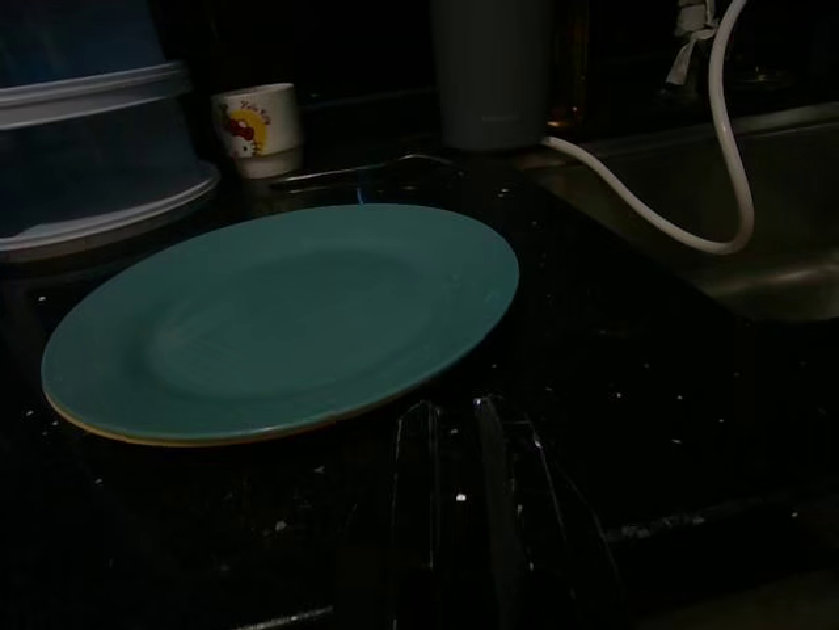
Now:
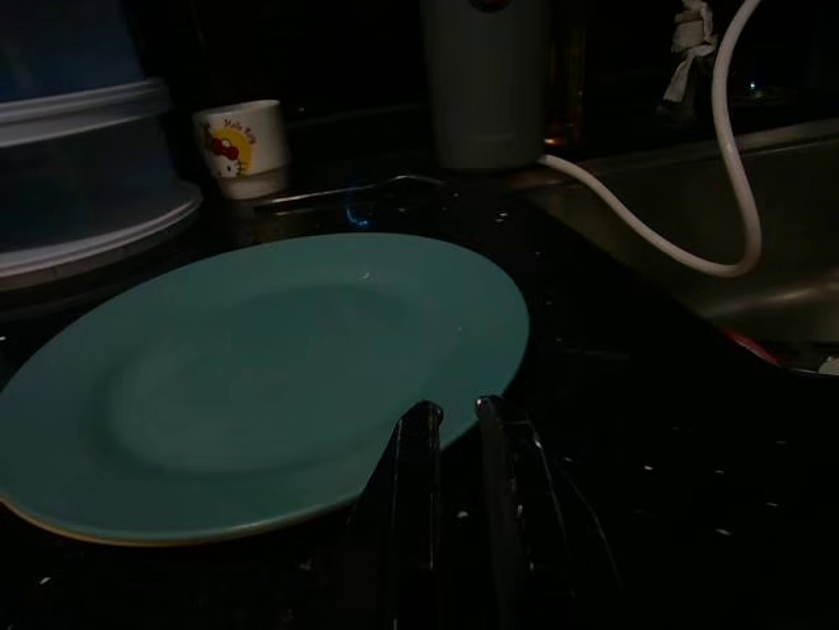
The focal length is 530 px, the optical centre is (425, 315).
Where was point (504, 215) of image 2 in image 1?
[504, 191]
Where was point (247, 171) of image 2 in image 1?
[262, 151]
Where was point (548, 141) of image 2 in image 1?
[552, 123]
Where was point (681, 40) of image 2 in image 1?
[684, 23]
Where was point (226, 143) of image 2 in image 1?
[242, 124]
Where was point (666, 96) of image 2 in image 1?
[668, 79]
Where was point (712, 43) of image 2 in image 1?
[714, 27]
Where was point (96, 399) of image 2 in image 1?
[130, 343]
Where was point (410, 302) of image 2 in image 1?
[413, 264]
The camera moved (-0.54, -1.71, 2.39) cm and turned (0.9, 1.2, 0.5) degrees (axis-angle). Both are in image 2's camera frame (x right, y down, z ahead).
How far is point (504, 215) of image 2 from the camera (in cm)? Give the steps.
Match in image 1: (504, 191)
Lens distortion: small
Corrected for the turn = (504, 191) rotated by (-0.9, -1.2, -0.5) degrees = (491, 199)
Shift in y = 199 - 215 = -16 px
Pixels from centre = 199 - 315 = -116 px
Depth = (focal length * move down - pixels from centre * move ahead) / shift = (530 * (-1.71) - (-116) * 2.39) / (-16) = (-906.3 - (-277.24)) / (-16) = -629.06 / (-16) = 39.3 cm
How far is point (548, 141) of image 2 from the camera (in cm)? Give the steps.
Match in image 1: (552, 123)
Lens distortion: small
Corrected for the turn = (552, 123) rotated by (-0.9, -1.2, -0.5) degrees = (538, 132)
Shift in x = 538 - 548 = -10 px
Pixels from centre = 538 - 425 = 113 px
Depth = (focal length * move right - pixels from centre * move ahead) / shift = (530 * (-0.54) - 113 * 2.39) / (-10) = (-286.2 - 270.07) / (-10) = -556.27 / (-10) = 55.6 cm
